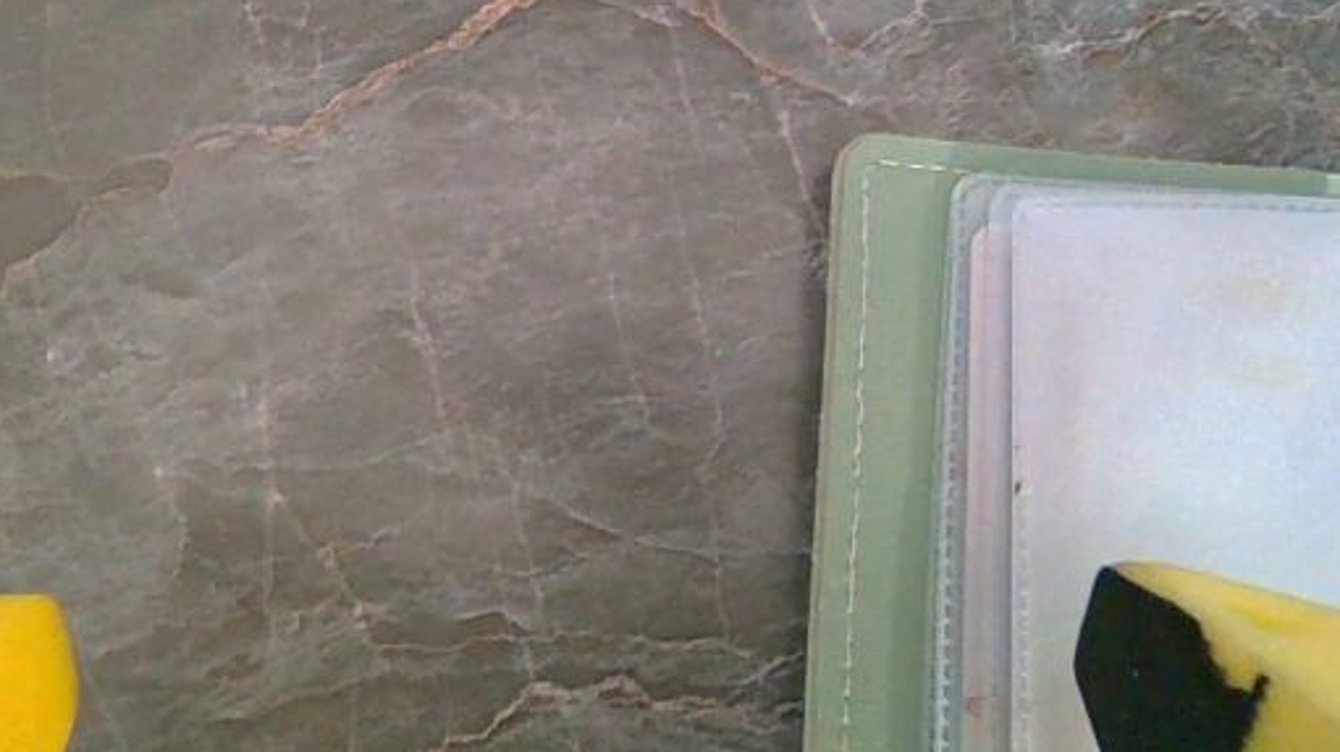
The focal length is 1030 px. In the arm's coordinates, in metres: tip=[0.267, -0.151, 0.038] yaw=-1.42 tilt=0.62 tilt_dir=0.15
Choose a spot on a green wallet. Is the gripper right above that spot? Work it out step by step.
Green wallet: at (877, 470)
Spot straight below the gripper: (574, 572)
Error right in the image ≈ 0.036 m
Error up in the image ≈ 0.012 m
Image right, in the arm's axes = (cos(yaw), sin(yaw)) = (cos(-1.42), sin(-1.42)) = (0.150, -0.989)
Image up, in the arm's axes = (-sin(yaw), cos(yaw)) = (0.989, 0.150)
Move = error right × image right + error up × image up = 0.036 × (0.150, -0.989) + 0.012 × (0.989, 0.150) = (0.017, -0.034) m
New position = tip + move = (0.267, -0.151) + (0.017, -0.034) = (0.284, -0.185) m
Length of the move = √(0.017² + (-0.034)²) = 0.038 m
Lined up (within 0.02 m)? 0.038 ≥ 0.02, so no
